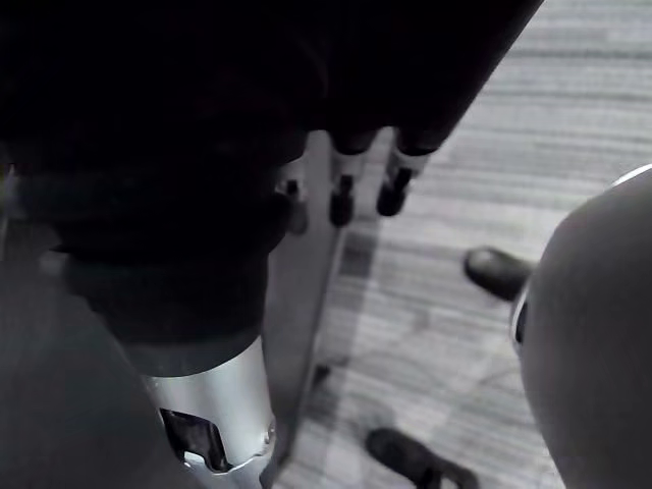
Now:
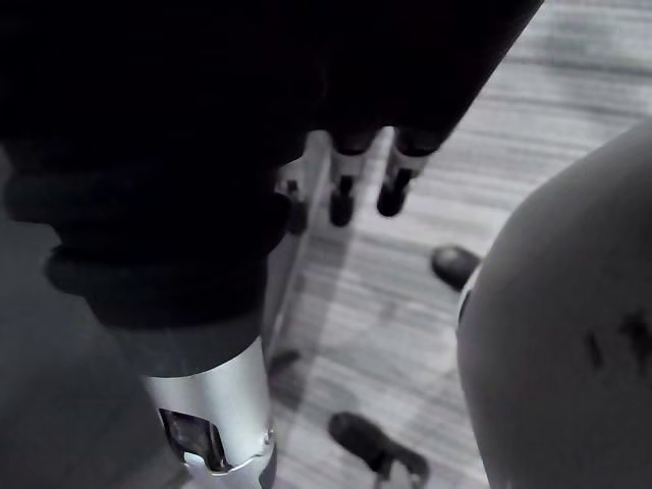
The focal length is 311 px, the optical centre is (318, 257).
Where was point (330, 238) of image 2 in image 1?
[356, 249]
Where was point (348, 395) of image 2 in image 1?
[385, 410]
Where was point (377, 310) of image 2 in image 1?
[409, 319]
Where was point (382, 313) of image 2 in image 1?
[415, 322]
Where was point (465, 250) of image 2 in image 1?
[499, 251]
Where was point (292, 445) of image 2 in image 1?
[331, 465]
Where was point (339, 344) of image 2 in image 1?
[372, 357]
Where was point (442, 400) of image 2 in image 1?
[482, 409]
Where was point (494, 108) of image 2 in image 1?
[516, 103]
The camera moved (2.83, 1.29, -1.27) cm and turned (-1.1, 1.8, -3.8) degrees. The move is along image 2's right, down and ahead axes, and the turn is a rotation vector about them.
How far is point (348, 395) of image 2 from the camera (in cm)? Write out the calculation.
In image 1: (385, 410)
Lens distortion: small
Without the rotation = (385, 410) rotated by (1.1, -1.8, 3.8) degrees = (364, 406)
Disparity in x = 364 - 348 = 16 px
Pixels from centre = 364 - 318 = 46 px
Depth = (focal length * move right - pixels from centre * move ahead) / disparity = (311 * 2.83 - 46 * (-1.27)) / 16 = (880.13 - (-58.42)) / 16 = 938.55 / 16 = 58.7 cm
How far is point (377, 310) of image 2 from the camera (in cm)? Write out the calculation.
In image 1: (409, 319)
Lens distortion: small
Without the rotation = (409, 319) rotated by (1.1, -1.8, 3.8) degrees = (394, 318)
Disparity in x = 394 - 377 = 17 px
Pixels from centre = 394 - 318 = 76 px
Depth = (focal length * move right - pixels from centre * move ahead) / disparity = (311 * 2.83 - 76 * (-1.27)) / 17 = (880.13 - (-96.52)) / 17 = 976.65 / 17 = 57.4 cm
